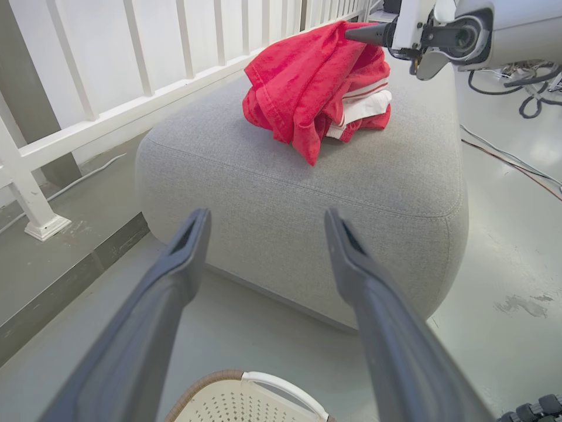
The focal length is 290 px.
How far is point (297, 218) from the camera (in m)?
0.378
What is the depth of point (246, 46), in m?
1.169
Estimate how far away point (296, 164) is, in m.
0.390
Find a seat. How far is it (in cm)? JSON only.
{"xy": [293, 176], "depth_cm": 38.3}
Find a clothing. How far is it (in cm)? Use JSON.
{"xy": [305, 82], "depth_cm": 34.7}
